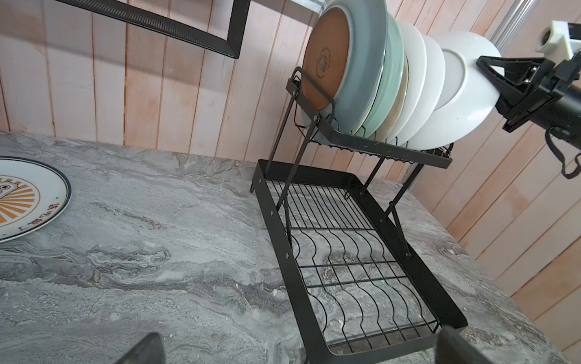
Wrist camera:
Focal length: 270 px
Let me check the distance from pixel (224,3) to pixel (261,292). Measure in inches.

20.3 in

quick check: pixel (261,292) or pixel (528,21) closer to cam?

pixel (261,292)

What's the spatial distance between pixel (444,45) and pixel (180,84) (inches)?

20.0 in

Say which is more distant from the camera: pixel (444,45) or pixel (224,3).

pixel (224,3)

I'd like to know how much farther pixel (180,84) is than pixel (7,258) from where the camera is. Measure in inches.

10.0 in

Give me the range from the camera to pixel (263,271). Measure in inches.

18.3 in

